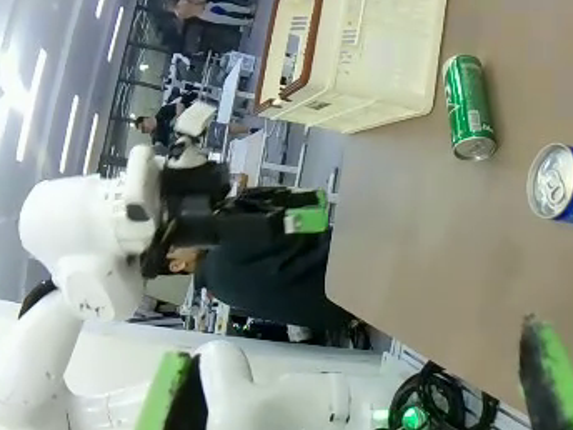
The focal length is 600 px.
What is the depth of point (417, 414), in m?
0.938
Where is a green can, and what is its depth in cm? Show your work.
Location: (473, 140)
Endpoints: (463, 55), (475, 159)
Size in pixels = sqrt((475 - 463)^2 + (159 - 55)^2) = 105 px
Actual size: about 13.3 cm
Distance from the camera = focal length * actual size / size in pixels = 600 * 13.3 / 105 = 76.0 cm
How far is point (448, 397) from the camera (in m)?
0.910
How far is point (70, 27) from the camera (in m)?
4.510
